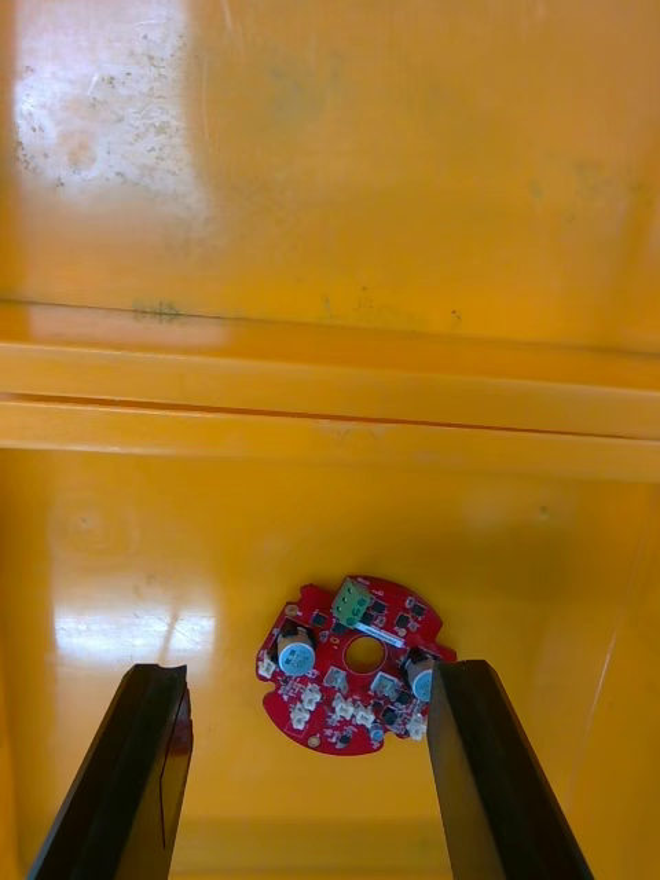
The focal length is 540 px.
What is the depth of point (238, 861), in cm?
30.0
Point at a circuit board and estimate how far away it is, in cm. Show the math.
Pixel: (330, 704)
Edges: (317, 750), (388, 581)
Apparent span = √((388 − 317)² + (750 − 581)²) = 183 px
Real span ≈ 9.1 cm
Depth = focal length × real span ÷ apparent span = 540 × 9.1 ÷ 183 = 26.9 cm
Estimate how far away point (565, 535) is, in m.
0.250
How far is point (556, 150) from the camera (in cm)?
20.2
